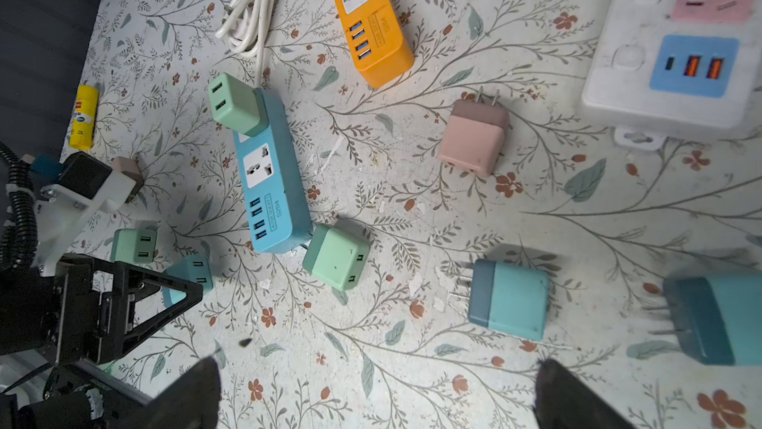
Query: To retreat from the teal plug at pixel (510, 291), should a gripper at the image's centre head right or left in the picture?
[a] left
[b] right
Result: [a] left
Query: Numbering them 1 and 2 from the right in this photo, which gets number 1, the teal plug at pixel (510, 291) or the blue power strip at pixel (277, 210)?
[a] the teal plug
[b] the blue power strip
Result: [a] the teal plug
Query: Scanning the photo from top to bottom, do you reach the orange power strip at pixel (377, 45) before the teal plug at pixel (510, 291)?
[a] yes
[b] no
Result: [a] yes
